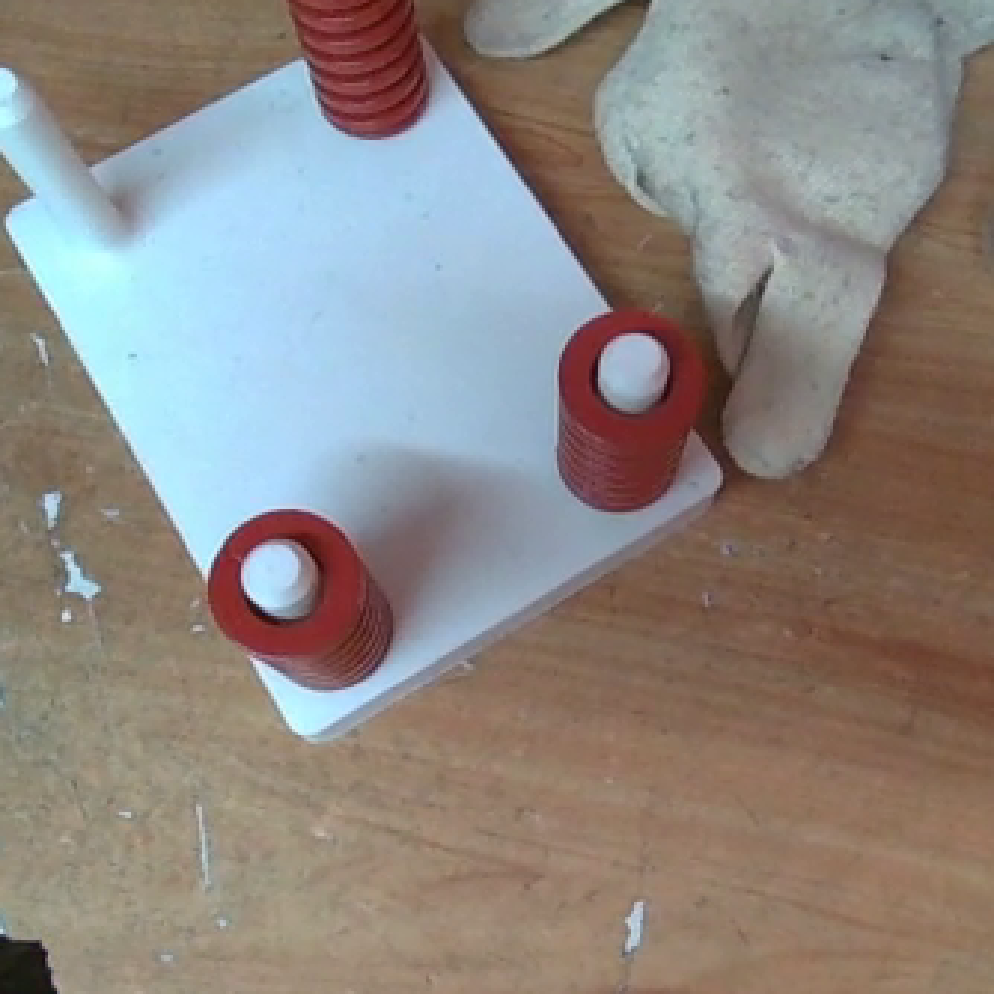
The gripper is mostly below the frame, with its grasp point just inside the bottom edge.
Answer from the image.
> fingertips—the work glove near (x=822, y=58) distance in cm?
28.1 cm
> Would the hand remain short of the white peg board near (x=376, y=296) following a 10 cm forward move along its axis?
yep
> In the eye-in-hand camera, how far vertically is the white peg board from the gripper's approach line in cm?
0.7 cm up
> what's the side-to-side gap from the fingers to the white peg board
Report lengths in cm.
5.5 cm to the left
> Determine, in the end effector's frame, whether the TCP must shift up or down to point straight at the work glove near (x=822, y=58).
up
